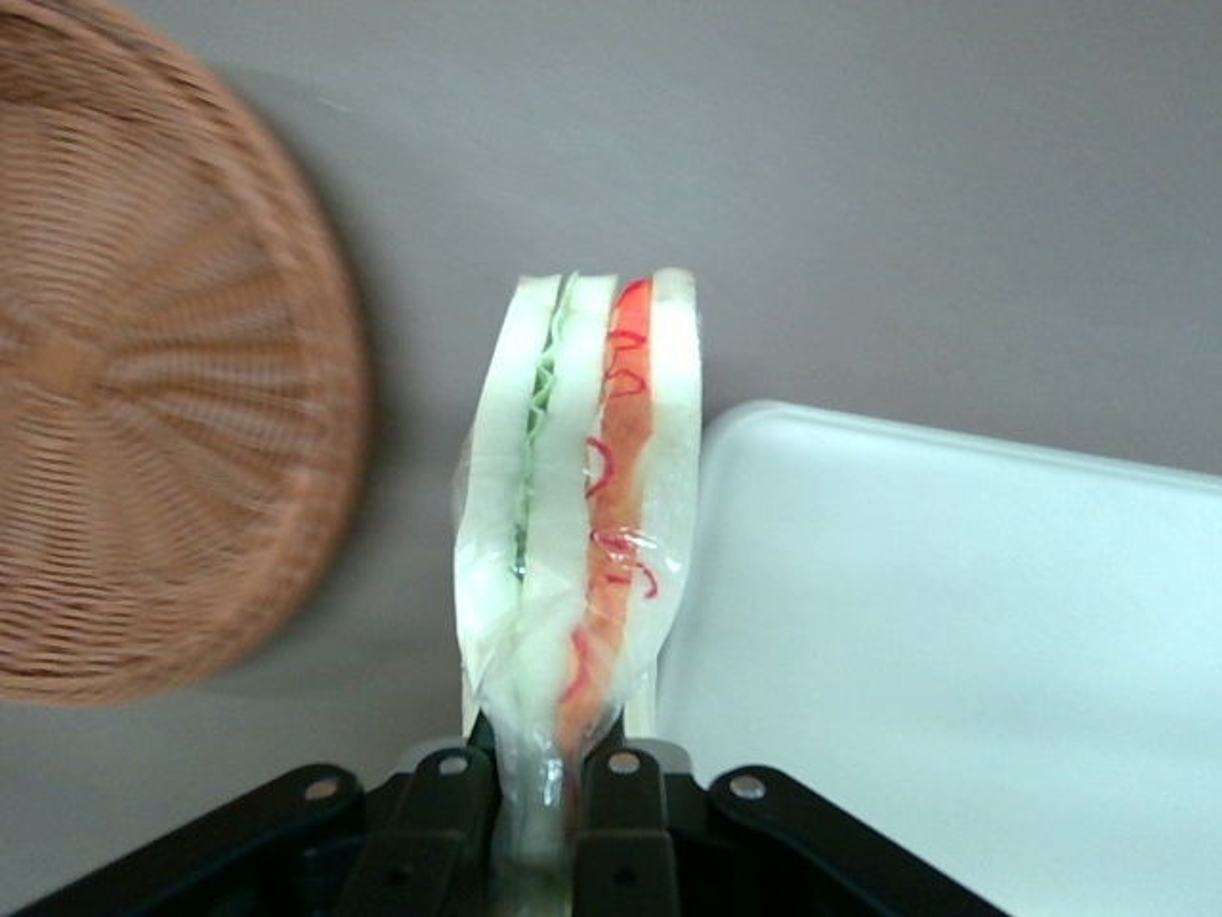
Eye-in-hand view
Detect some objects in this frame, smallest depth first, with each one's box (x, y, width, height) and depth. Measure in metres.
1. brown wicker basket: [0, 0, 369, 705]; 0.331 m
2. white tray: [659, 403, 563, 514]; 0.365 m

